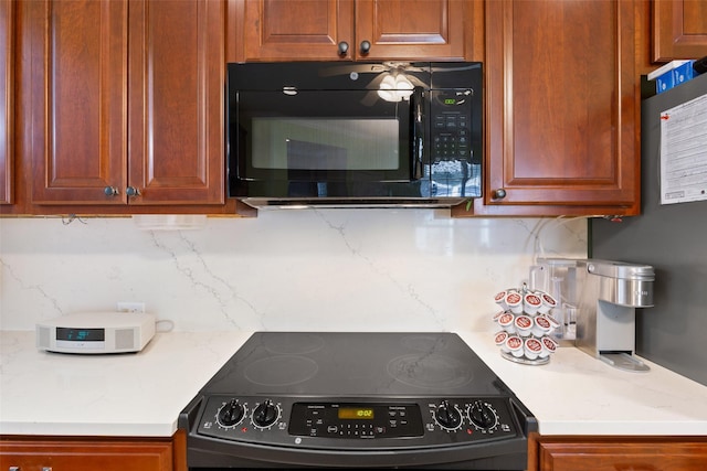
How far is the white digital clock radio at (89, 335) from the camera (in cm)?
120.0
